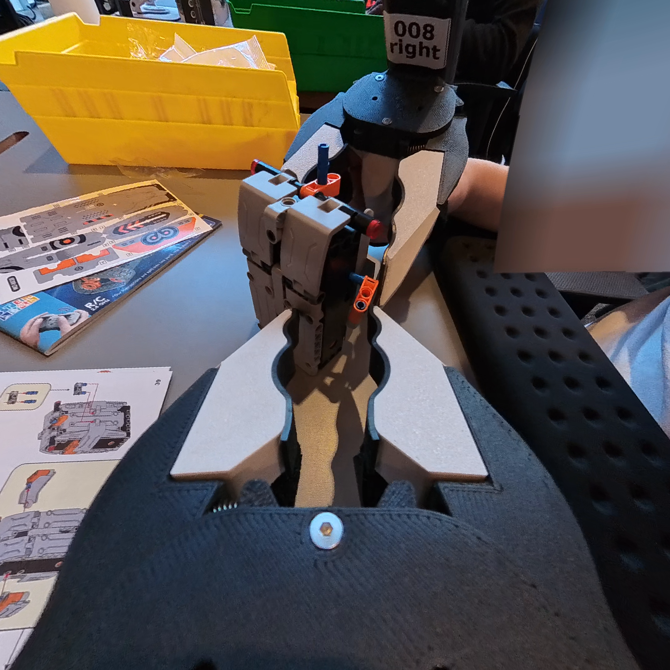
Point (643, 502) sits 14.8 cm from the camera.
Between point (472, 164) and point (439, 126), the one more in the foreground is point (439, 126).
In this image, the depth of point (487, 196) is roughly 25.8 cm.
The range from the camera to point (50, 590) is 12.4 cm.
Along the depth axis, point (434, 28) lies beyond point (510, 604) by 11.5 cm.
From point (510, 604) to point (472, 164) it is 30.2 cm.
